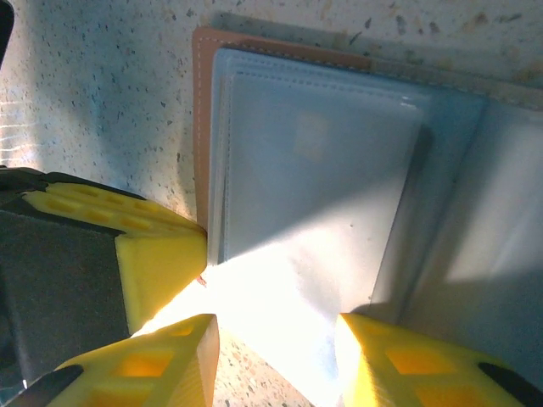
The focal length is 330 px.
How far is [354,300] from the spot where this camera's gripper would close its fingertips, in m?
0.023

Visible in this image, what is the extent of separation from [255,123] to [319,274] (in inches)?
1.79

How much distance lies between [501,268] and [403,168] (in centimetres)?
2.9

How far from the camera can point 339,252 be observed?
0.086 m

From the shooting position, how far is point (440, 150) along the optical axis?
6.6 centimetres

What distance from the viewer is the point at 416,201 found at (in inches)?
2.78

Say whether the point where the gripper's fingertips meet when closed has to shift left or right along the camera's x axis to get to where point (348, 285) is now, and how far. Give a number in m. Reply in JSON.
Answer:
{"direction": "right", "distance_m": 0.019}

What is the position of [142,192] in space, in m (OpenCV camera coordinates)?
(-0.066, -0.007, 0.167)

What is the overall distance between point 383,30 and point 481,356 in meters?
0.072

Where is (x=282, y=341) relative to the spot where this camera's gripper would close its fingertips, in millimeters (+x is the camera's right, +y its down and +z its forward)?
(2, 12, 23)

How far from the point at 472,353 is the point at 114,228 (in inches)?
3.95

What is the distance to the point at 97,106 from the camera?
172mm

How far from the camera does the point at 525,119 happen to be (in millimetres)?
61

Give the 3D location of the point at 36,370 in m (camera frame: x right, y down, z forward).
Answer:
(-0.075, 0.052, 0.104)

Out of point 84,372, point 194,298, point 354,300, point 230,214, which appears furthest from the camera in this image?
point 194,298

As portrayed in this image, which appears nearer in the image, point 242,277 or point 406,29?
point 406,29

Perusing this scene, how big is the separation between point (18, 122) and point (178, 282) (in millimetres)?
246

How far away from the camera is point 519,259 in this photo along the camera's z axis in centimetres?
6.6

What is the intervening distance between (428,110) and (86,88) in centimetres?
17.4

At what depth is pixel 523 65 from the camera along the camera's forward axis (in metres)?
0.060

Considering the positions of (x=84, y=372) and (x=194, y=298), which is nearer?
(x=84, y=372)

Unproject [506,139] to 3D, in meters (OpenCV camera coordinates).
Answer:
(0.045, -0.013, 0.063)

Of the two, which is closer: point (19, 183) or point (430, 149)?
point (430, 149)

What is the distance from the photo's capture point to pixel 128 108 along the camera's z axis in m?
0.153

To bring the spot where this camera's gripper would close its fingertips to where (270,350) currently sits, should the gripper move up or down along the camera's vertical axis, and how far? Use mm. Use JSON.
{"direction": "down", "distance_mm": 19}

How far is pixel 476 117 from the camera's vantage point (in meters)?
0.064

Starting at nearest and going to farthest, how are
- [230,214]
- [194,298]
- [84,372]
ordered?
1. [84,372]
2. [230,214]
3. [194,298]
